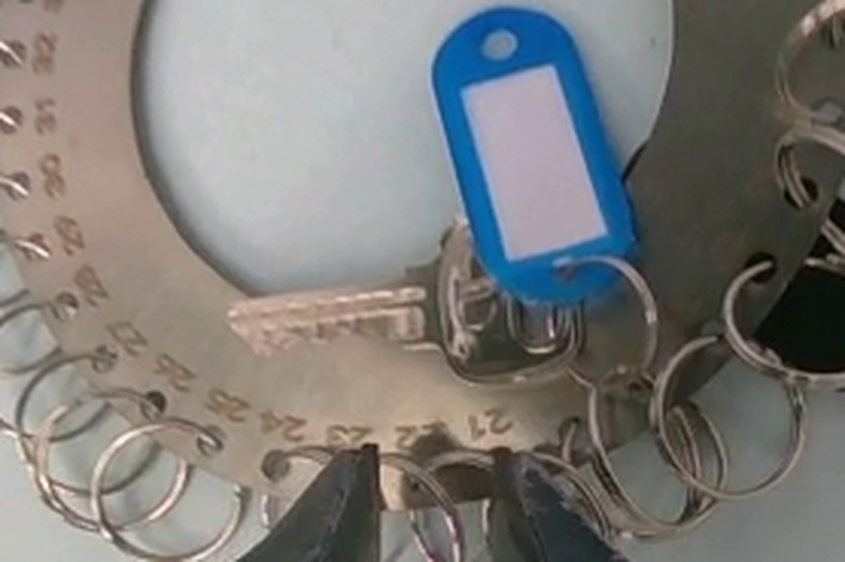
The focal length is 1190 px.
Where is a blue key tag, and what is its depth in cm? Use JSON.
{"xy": [539, 183], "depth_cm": 17.3}
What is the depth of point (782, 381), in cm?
16.3
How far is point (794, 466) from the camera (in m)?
0.163
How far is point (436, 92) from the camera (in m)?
0.179
